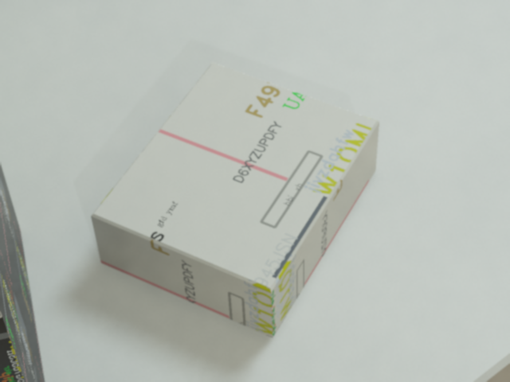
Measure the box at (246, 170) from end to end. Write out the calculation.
Real size: about 8.6 cm
Edges: (171, 293), (295, 92)
Apparent size = sqrt((295 - 171)^2 + (293 - 92)^2) = 236 px
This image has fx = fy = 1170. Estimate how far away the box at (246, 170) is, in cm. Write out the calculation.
Distance from the camera = focal length * real size / apparent size = 1170 * 8.6 / 236 = 42.6 cm
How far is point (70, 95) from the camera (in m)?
0.467
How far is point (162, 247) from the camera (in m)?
0.383
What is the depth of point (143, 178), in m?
0.400
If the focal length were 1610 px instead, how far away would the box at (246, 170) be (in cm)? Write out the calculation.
Distance from the camera = focal length * real size / apparent size = 1610 * 8.6 / 236 = 58.7 cm
